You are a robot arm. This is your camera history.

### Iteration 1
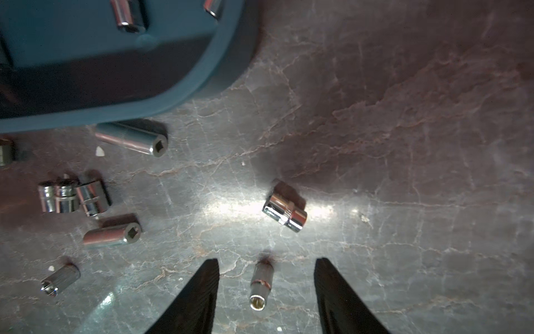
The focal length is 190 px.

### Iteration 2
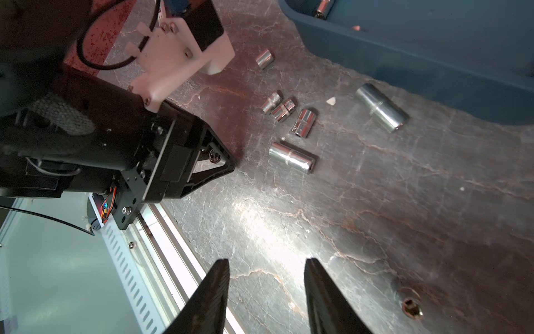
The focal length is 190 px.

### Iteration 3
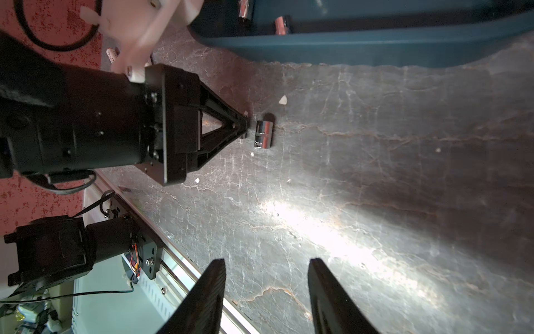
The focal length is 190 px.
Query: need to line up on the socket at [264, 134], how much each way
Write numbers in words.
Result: One millimetre to the left, then thirty millimetres up
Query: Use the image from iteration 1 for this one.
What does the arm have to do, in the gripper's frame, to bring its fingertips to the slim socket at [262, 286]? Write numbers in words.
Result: One millimetre to the left, then forty-nine millimetres down, then twenty-four millimetres forward
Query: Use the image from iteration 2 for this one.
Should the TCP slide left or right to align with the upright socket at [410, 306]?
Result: Right
